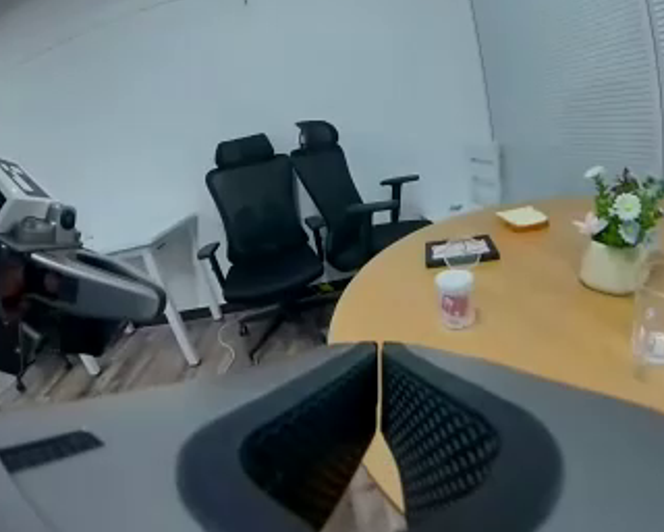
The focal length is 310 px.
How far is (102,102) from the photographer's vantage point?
5.783 ft

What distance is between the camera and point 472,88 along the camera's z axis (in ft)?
5.345

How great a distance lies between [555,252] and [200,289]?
2.152 metres

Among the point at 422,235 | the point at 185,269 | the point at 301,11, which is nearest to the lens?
the point at 422,235

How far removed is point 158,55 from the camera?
1.663 meters

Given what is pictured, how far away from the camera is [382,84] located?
1721 mm

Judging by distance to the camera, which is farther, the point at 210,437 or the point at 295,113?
the point at 295,113

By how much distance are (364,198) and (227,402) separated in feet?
6.524

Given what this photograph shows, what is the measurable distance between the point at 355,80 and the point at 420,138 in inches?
22.12

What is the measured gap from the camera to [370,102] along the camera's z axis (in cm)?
176.8

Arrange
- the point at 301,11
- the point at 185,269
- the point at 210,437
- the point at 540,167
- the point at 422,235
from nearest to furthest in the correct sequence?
1. the point at 210,437
2. the point at 422,235
3. the point at 540,167
4. the point at 301,11
5. the point at 185,269

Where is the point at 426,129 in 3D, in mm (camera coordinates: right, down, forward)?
(599, -866, 1821)

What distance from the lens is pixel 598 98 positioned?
0.774 metres

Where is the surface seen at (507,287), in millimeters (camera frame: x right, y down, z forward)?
(298, 48, 496)

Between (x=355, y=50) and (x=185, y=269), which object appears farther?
(x=185, y=269)

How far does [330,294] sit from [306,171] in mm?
850

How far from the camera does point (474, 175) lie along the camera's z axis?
6.327 feet

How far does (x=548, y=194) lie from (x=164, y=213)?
2297 millimetres

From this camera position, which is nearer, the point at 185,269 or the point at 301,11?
the point at 301,11

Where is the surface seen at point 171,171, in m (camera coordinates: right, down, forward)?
(-1.067, -0.570, 1.927)

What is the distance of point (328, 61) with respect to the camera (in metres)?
1.679

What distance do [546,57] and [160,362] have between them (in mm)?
2638

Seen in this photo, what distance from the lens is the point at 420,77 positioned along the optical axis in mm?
1696
